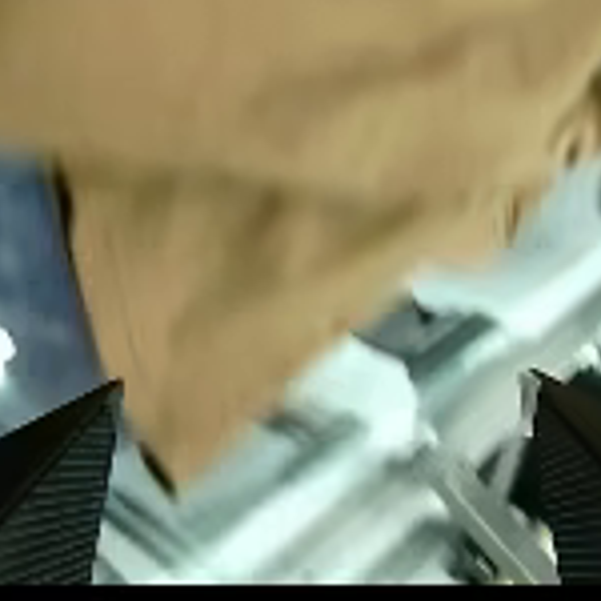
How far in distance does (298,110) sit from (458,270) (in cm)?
20.3

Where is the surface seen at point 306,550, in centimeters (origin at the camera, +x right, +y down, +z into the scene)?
(0.4, 14.7, 57.2)

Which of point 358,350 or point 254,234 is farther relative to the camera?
point 358,350

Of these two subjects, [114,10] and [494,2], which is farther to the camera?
[494,2]

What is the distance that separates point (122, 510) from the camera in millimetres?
414

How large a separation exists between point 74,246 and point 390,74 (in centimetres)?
16.1

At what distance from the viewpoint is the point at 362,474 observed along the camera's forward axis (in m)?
0.591

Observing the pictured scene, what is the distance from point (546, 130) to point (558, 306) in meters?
0.252

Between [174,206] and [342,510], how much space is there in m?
0.308

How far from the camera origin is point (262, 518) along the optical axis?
1.660 ft

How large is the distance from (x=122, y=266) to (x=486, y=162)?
0.241 m

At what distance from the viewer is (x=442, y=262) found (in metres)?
0.516

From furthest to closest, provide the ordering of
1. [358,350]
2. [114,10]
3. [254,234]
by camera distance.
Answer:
[358,350] > [254,234] > [114,10]

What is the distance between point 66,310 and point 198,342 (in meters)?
0.068

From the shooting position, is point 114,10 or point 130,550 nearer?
point 114,10

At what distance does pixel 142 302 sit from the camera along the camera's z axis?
344mm

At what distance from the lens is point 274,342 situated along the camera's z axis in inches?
16.61

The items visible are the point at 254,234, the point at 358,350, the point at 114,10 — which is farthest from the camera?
the point at 358,350

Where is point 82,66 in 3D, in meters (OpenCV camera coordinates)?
(-0.062, -0.067, 0.274)

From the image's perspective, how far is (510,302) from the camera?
679 millimetres

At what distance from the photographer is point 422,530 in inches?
28.08

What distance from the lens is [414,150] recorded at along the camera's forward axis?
441 mm

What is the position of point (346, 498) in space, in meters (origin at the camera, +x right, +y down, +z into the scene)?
(0.028, 0.120, 0.585)
